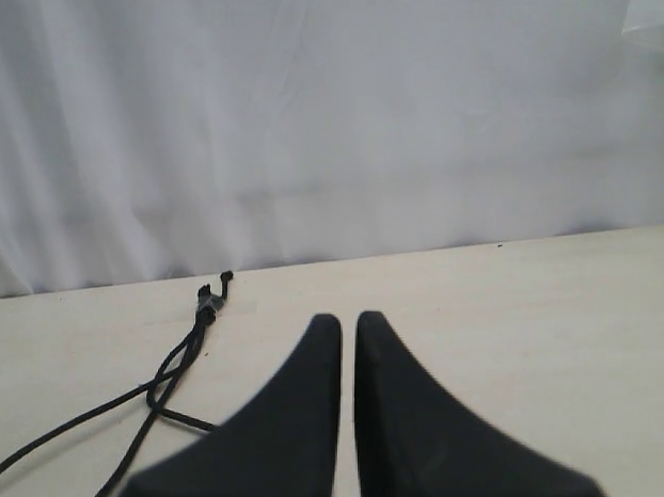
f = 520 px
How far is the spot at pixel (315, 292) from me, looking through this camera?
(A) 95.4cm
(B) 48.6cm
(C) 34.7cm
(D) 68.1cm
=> D
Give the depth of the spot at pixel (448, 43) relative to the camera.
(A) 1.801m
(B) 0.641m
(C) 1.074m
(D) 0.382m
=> B
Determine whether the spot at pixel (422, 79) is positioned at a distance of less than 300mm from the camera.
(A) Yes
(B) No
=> B
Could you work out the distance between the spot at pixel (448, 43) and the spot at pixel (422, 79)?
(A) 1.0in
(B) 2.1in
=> B
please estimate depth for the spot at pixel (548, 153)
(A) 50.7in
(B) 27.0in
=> B
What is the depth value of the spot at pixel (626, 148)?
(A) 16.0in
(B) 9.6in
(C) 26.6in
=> C
